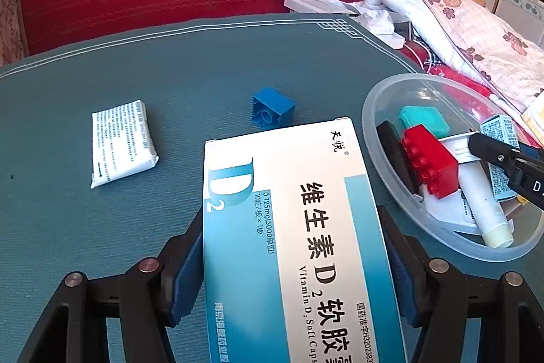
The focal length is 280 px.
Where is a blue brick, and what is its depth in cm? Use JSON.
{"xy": [273, 107], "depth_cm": 22.7}
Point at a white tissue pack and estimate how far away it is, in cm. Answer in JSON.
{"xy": [122, 144], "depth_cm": 19.0}
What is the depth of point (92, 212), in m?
0.16
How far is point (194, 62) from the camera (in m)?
0.33
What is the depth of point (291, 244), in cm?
9.0
